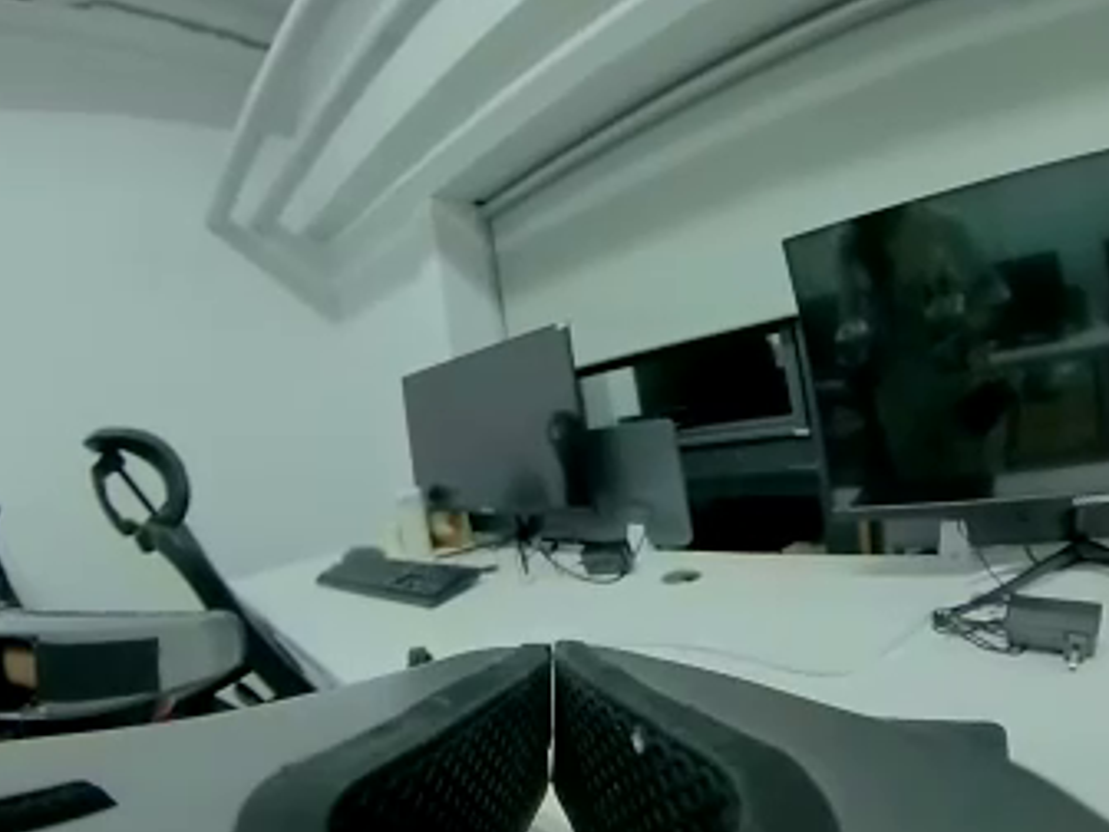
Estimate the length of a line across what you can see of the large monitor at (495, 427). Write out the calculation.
Physical span ≈ 34.8 cm
Opposite edges: (486, 350), (507, 513)
Apparent span = √((507 - 486)² + (513 - 350)²) = 164 px
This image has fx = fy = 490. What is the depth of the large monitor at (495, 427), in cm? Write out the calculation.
Depth = focal length · physical span / apparent span = 490 · 34.8 / 164 = 104.0 cm
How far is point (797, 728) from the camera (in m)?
0.063
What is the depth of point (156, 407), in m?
1.389
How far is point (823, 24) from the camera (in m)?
0.763
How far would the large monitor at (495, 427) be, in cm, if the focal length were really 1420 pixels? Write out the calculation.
Depth = focal length · physical span / apparent span = 1420 · 34.8 / 164 = 301.3 cm
